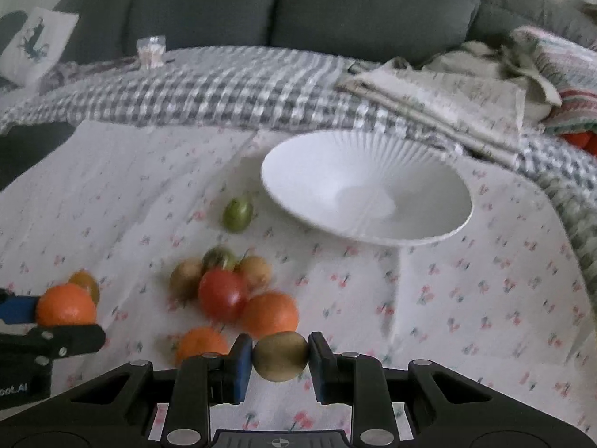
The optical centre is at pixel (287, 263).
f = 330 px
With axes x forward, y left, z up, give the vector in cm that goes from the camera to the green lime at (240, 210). 29.5, 3.8, 4.6
